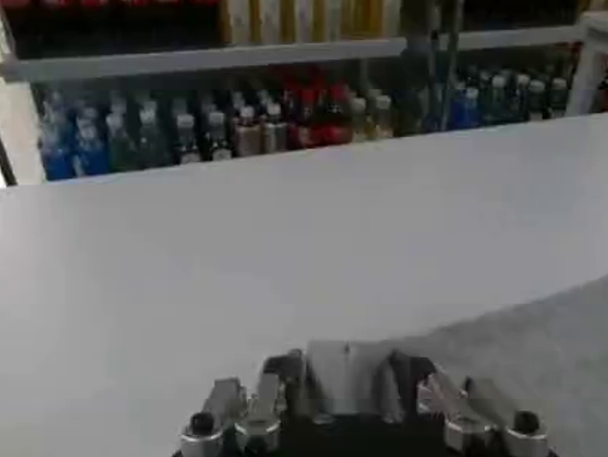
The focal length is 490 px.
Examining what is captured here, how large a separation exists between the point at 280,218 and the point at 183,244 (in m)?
0.07

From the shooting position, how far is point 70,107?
1.23 metres

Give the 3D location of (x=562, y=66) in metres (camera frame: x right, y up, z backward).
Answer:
(0.800, 0.500, -1.505)

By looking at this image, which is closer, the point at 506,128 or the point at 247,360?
the point at 247,360

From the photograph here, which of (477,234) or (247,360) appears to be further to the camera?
(477,234)

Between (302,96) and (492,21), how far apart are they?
0.54m

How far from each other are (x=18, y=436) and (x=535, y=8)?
148.6 cm

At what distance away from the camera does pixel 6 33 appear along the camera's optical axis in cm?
100.7

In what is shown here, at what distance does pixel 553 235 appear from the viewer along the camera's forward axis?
0.32 meters

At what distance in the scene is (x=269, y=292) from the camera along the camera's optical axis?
0.28m

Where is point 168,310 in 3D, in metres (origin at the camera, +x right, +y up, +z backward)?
(-0.073, -0.044, -0.266)

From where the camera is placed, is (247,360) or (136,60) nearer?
(247,360)

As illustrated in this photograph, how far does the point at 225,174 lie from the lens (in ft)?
1.33

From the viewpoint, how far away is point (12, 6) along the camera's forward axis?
97.3cm

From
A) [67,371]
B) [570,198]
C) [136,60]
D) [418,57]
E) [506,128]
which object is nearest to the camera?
[67,371]

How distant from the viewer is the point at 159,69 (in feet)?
3.49

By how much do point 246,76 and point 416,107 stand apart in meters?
0.46

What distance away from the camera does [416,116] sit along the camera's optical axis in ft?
4.17

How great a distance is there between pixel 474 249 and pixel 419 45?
99.1 cm

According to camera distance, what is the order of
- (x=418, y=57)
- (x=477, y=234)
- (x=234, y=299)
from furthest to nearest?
(x=418, y=57) > (x=477, y=234) > (x=234, y=299)

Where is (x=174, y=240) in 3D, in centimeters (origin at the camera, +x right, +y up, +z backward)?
(-8.4, -0.8, -32.4)

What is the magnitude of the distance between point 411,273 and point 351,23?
1.01 metres

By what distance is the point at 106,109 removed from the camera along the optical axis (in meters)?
1.20
